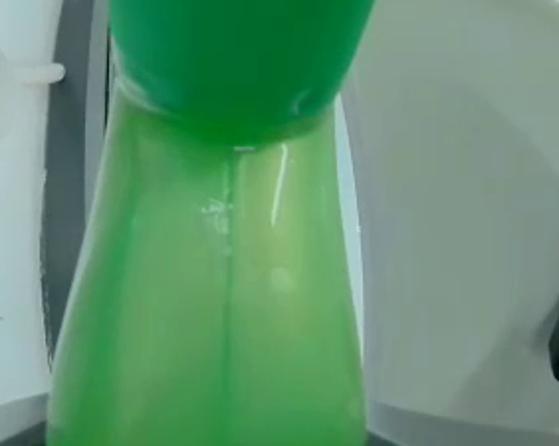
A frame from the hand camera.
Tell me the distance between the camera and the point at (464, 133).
30.5 cm
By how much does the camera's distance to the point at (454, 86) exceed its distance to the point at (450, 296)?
5.0 cm
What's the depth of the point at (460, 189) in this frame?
28.9 cm
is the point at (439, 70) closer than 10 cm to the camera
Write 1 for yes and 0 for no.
0
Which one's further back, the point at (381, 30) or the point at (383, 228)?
the point at (381, 30)
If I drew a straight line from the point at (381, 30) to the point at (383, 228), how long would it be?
21.5 cm
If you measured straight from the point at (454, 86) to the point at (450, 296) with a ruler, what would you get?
22.2 cm
